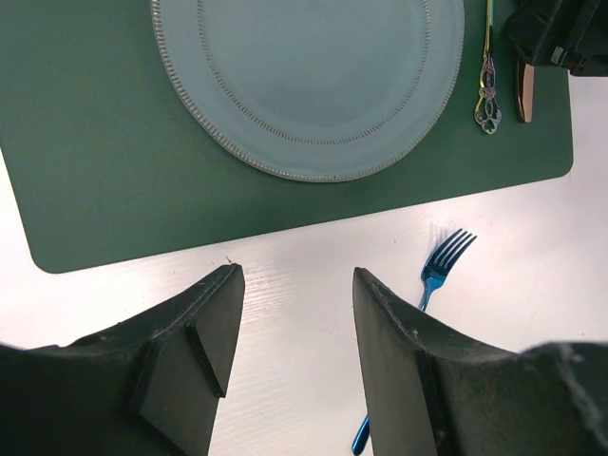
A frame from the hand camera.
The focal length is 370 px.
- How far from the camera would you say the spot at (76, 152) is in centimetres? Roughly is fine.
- 24 cm.
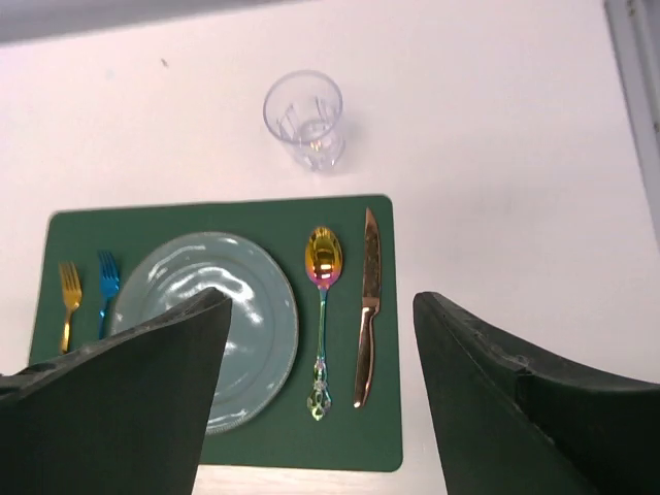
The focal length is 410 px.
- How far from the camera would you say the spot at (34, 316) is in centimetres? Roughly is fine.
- 50 cm.
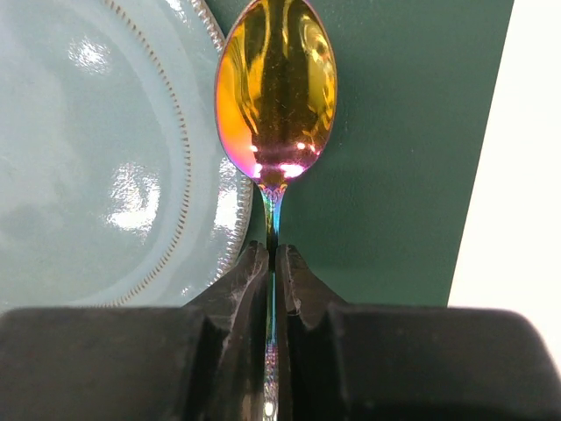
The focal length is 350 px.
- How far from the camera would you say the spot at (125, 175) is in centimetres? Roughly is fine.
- 16 cm.
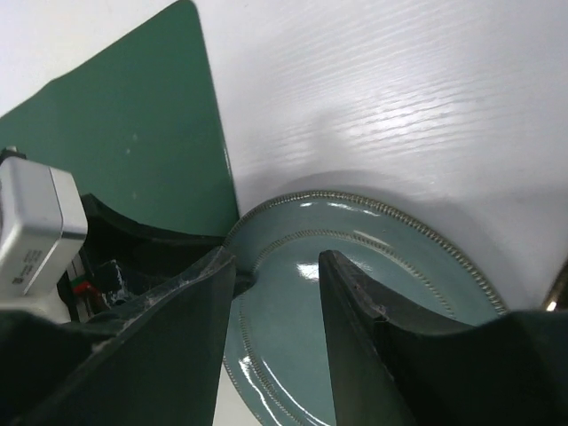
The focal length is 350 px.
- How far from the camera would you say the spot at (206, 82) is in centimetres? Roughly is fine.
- 26 cm.
